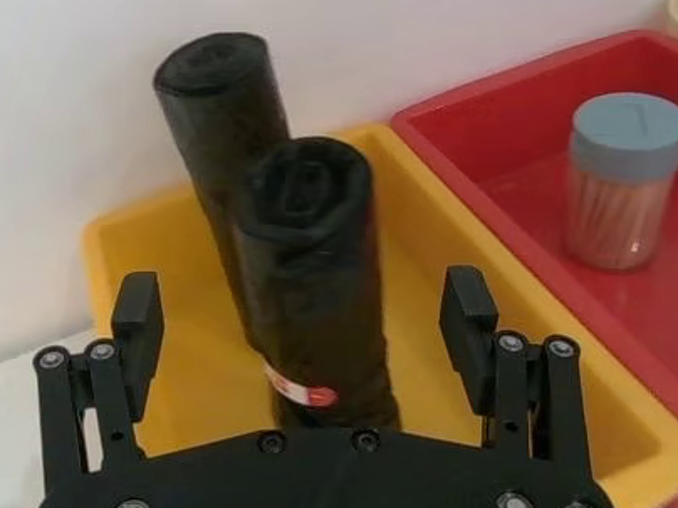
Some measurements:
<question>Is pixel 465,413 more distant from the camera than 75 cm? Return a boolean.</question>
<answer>false</answer>
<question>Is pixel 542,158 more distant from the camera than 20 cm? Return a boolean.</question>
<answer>true</answer>
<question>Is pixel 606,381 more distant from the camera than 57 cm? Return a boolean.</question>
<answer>false</answer>
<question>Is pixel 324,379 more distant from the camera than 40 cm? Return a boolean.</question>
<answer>false</answer>
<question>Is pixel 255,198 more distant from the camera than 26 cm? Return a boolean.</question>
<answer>false</answer>
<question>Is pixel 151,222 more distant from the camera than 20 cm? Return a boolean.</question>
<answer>true</answer>
